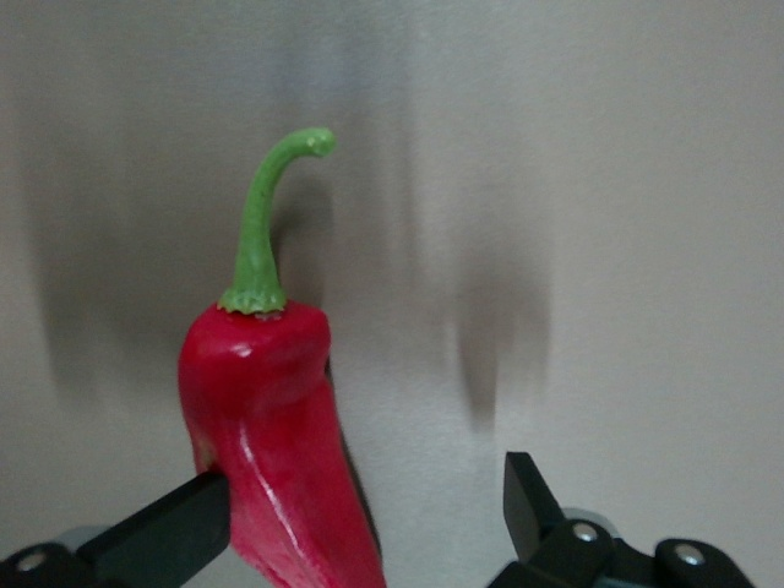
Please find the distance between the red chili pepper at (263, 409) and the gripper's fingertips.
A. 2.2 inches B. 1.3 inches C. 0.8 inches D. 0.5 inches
A. 2.2 inches
